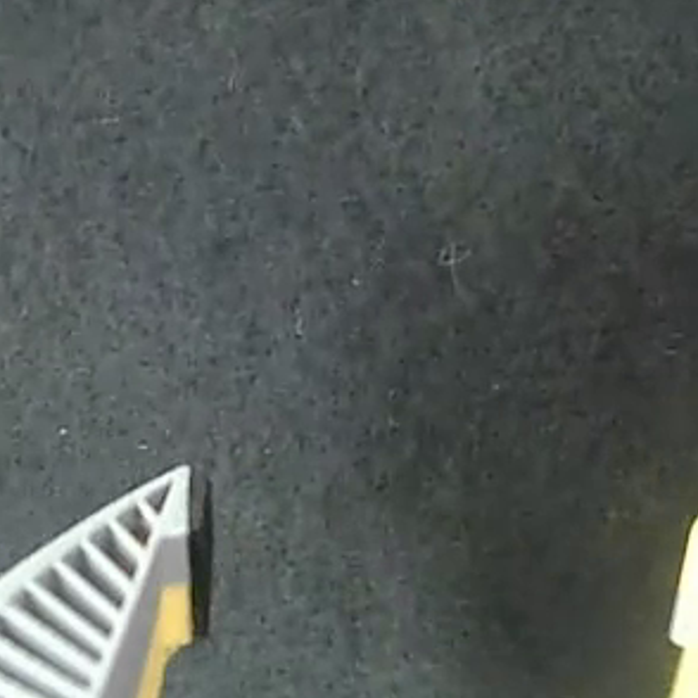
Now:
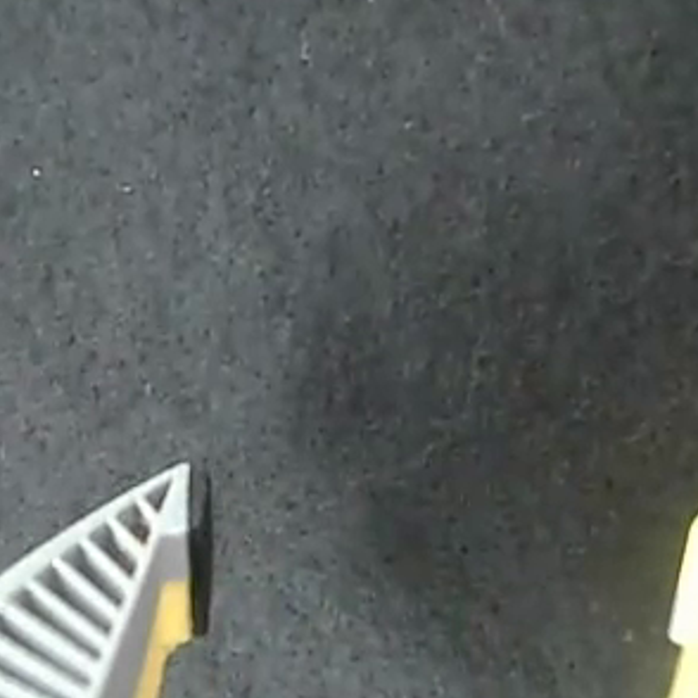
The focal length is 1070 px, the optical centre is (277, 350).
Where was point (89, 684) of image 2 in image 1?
on the gripper
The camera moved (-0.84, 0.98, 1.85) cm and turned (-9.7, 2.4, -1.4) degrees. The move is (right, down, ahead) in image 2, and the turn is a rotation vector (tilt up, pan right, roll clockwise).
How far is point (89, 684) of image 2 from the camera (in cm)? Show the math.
Match in image 1: it moves with the camera, so can't triangulate
Depth by eye ≈ 9.7 cm
